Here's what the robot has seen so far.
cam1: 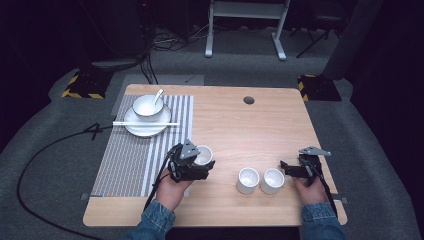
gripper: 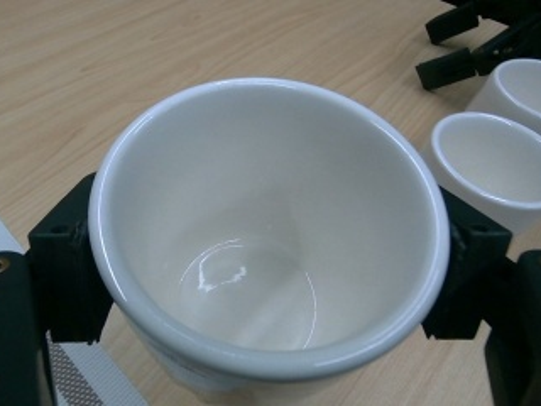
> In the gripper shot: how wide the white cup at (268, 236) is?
2.8 inches
